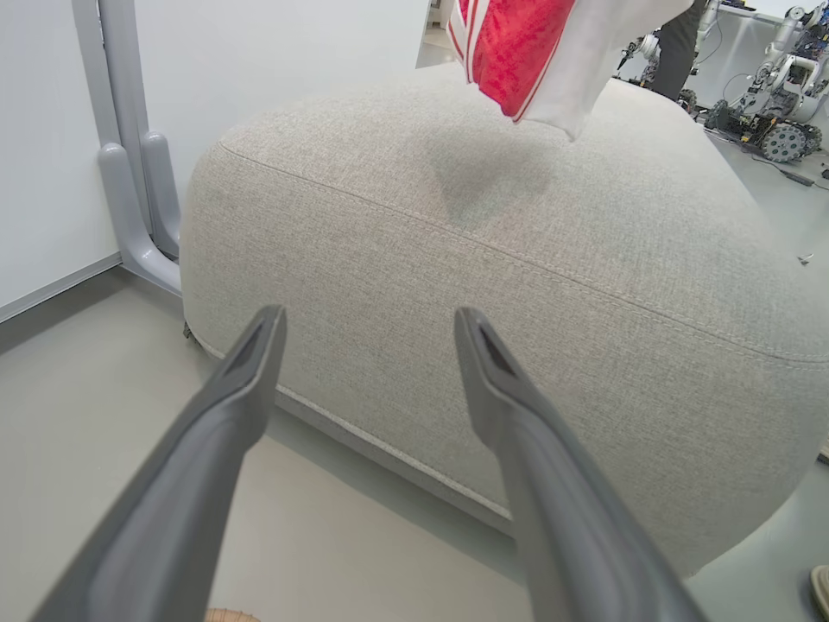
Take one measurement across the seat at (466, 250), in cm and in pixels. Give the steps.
Real size: about 48.7 cm
Opposite edges: (239, 126), (816, 442)
Apparent size = sqrt((816 - 239)^2 + (442 - 126)^2) = 658 px
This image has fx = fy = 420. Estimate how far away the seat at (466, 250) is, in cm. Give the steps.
Distance = focal length * real size / apparent size = 420 * 48.7 / 658 = 31.1 cm
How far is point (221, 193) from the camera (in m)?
0.360
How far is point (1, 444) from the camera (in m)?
0.443
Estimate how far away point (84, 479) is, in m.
0.431
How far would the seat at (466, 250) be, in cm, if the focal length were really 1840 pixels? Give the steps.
Distance = focal length * real size / apparent size = 1840 * 48.7 / 658 = 136.2 cm
